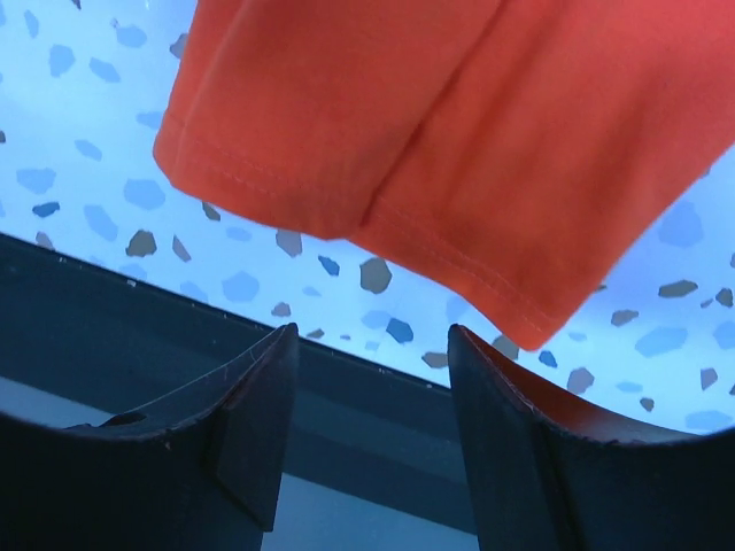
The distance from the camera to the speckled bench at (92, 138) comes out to 183 millimeters.
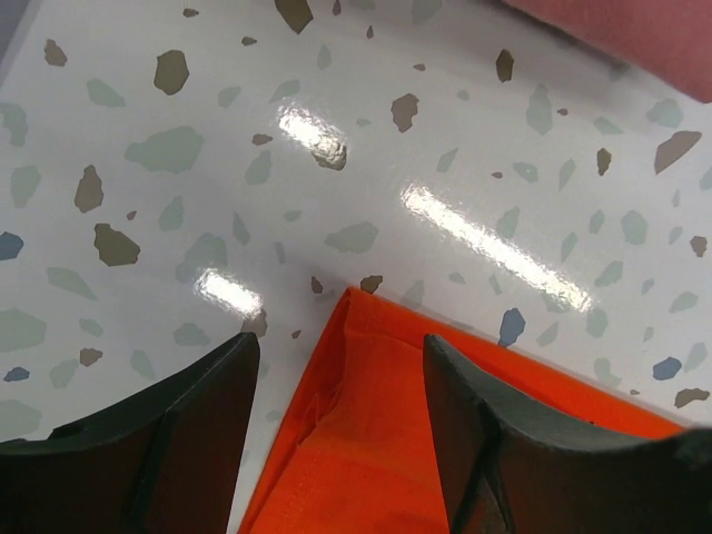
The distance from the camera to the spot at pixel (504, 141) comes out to 201 millimeters.
